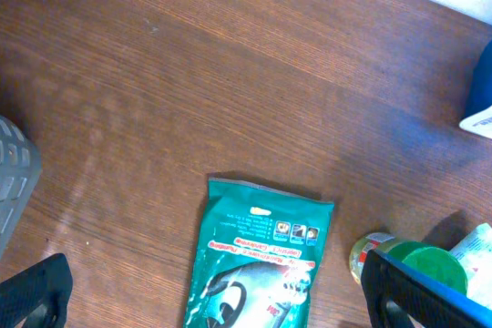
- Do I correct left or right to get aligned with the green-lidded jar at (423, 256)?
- Should be right.
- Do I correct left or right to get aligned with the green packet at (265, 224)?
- Should be right.
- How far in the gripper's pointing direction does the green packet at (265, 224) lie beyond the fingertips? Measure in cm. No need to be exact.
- About 18 cm along the axis.
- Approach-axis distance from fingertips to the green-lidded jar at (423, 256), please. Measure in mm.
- About 124 mm, forward only.
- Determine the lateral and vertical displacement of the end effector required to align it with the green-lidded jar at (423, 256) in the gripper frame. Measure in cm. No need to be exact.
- It's 18 cm right and 11 cm down in the gripper's frame.
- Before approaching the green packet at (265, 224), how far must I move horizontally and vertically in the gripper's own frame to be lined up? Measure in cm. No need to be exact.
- The alignment correction needed for the green packet at (265, 224) in the gripper frame is 5 cm right and 12 cm down.
